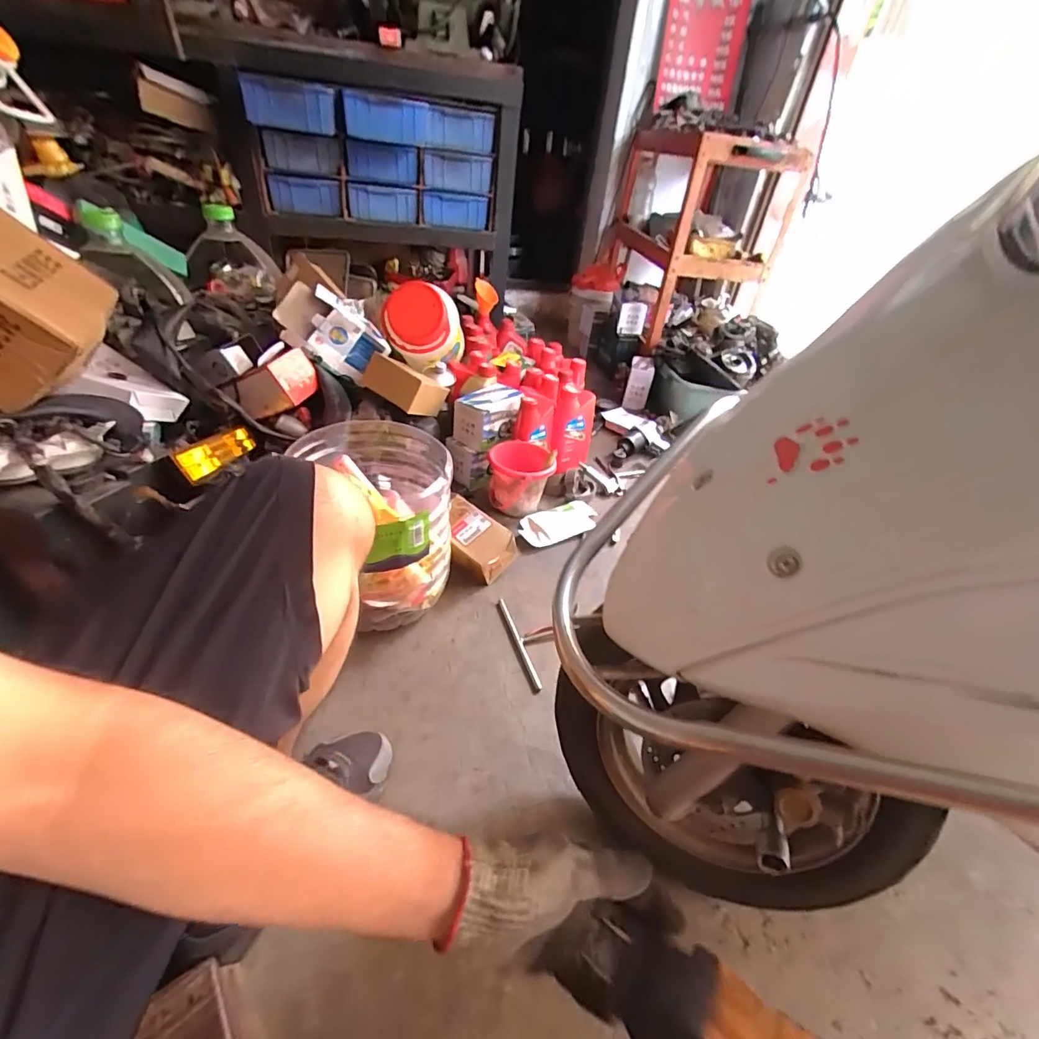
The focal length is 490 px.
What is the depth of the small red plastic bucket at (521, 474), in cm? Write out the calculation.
Endpoints: (520, 440), (520, 518)
Physical size: about 18.3 cm
Size in pixels = 518 - 440 = 78 px
Depth = focal length * physical size / size in pixels = 490 * 18.3 / 78 = 115.0 cm
